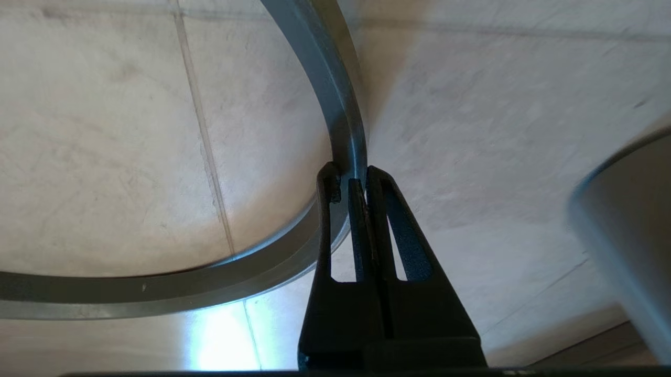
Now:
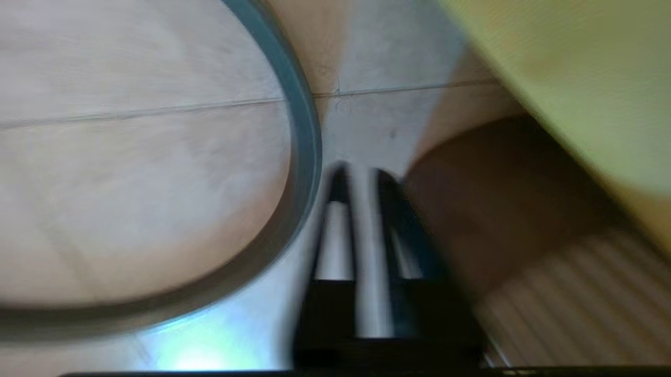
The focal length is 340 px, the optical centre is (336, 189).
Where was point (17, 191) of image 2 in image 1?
[206, 88]
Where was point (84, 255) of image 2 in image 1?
[241, 179]
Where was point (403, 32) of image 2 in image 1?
out of view
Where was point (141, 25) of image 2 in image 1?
out of view
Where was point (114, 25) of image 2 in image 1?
out of view
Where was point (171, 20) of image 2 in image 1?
out of view
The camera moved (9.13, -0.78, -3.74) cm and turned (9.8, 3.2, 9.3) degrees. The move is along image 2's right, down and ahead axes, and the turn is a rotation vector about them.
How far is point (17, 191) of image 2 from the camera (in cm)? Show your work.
In image 1: (206, 88)
Lens distortion: small
Without the rotation = (206, 88) rotated by (-9.8, -3.2, -9.3) degrees = (178, 170)
Shift in x = 178 - 17 = 161 px
Pixels from centre = 178 - 336 = -158 px
Depth = (focal length * move right - pixels from centre * move ahead) / shift = (340 * 9.13 - (-158) * (-3.74)) / 161 = (3104.2 - 590.92) / 161 = 2513.28 / 161 = 15.6 cm
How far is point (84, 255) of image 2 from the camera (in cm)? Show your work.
In image 1: (241, 179)
Lens distortion: small
Without the rotation = (241, 179) rotated by (-9.8, -3.2, -9.3) degrees = (223, 255)
Shift in x = 223 - 84 = 139 px
Pixels from centre = 223 - 336 = -113 px
Depth = (focal length * move right - pixels from centre * move ahead) / shift = (340 * 9.13 - (-113) * (-3.74)) / 139 = (3104.2 - 422.62) / 139 = 2681.58 / 139 = 19.3 cm
